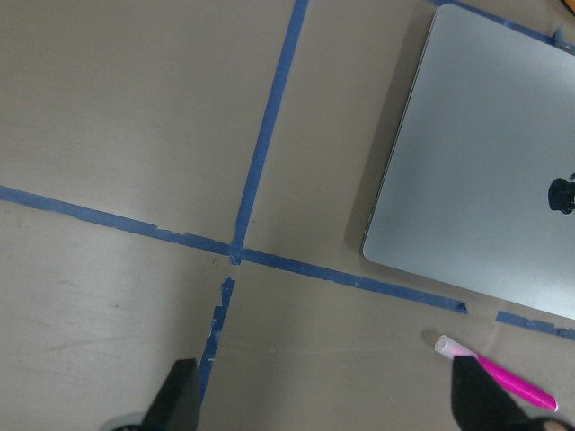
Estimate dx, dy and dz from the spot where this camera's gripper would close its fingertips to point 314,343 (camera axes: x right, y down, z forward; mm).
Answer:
(8, 53, 200)

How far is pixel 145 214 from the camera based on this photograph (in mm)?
332

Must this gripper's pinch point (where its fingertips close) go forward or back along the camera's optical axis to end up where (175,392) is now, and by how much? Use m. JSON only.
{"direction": "back", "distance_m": 0.039}

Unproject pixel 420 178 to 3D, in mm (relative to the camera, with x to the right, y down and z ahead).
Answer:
(108, -31, 351)

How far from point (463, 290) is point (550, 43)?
230 millimetres

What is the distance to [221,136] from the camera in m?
0.333

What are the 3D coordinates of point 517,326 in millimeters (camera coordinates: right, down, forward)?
(209, 104, 384)

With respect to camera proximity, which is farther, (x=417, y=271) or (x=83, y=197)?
(x=417, y=271)

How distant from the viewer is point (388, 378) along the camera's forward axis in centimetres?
37.3

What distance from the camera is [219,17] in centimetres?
32.4

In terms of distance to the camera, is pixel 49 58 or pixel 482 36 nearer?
pixel 49 58

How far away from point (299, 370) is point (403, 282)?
11.9 centimetres

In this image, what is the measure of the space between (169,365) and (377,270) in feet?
0.636

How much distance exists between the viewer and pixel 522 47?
352mm

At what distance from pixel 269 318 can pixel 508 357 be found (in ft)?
0.751

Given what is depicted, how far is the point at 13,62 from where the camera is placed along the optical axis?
12.13 inches

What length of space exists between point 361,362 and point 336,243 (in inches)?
4.31

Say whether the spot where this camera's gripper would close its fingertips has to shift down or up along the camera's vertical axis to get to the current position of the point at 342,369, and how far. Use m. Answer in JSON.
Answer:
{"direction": "down", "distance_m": 0.078}

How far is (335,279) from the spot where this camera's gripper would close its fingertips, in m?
0.199

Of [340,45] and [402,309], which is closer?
[340,45]

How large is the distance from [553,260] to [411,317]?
0.460ft

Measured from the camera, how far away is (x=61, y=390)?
1.106ft

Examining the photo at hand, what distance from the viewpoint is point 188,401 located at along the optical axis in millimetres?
132

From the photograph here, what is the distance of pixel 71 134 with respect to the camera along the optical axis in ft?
1.045

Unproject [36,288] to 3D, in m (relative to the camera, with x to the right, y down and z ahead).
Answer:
(-0.201, 0.058, 0.327)
